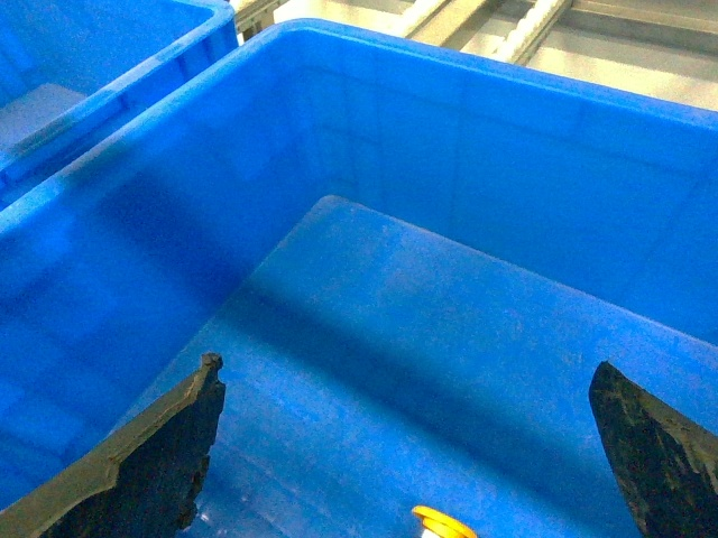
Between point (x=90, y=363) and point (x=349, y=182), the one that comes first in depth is point (x=90, y=363).
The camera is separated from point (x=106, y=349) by eleven inches.
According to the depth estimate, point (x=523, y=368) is thirteen inches from the camera.
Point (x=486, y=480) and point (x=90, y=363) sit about ten inches from each other.
